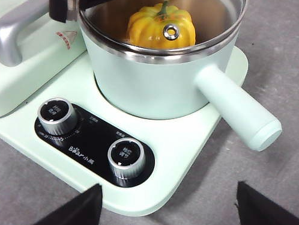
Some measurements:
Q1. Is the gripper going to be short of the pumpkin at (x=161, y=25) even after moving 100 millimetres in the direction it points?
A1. yes

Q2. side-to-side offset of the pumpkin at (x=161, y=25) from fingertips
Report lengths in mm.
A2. 9 millimetres to the left

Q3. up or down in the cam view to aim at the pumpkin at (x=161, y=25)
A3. up

